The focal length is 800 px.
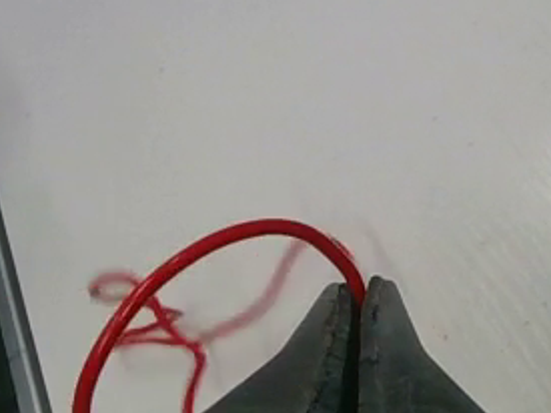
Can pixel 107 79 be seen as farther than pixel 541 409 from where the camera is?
Yes

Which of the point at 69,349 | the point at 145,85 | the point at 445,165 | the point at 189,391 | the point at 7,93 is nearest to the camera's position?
the point at 445,165

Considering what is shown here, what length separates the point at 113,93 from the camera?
407 mm

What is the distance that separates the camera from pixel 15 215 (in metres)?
0.414

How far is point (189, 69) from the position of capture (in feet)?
1.258

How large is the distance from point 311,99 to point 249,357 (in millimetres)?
110

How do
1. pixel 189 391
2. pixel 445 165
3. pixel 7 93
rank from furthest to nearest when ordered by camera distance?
pixel 7 93 > pixel 189 391 > pixel 445 165

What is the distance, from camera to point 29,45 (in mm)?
460

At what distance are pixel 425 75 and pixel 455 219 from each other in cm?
6.4

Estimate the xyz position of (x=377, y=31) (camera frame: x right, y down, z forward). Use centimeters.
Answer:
(4.3, -7.4, 33.0)

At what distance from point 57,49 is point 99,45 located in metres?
0.032

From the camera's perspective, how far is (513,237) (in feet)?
0.868

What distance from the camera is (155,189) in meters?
0.367

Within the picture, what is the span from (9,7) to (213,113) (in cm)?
18.9

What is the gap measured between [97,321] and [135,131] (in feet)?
0.300

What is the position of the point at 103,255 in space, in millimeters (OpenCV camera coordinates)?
(-76, 22, 370)

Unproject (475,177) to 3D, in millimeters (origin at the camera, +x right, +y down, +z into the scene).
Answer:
(73, -10, 280)

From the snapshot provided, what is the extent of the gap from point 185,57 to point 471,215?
0.574 ft

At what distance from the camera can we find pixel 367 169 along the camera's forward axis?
308 millimetres

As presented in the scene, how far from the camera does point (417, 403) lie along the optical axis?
0.086m

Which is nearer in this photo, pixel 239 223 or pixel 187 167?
pixel 239 223

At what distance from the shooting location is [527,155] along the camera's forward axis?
0.893 feet
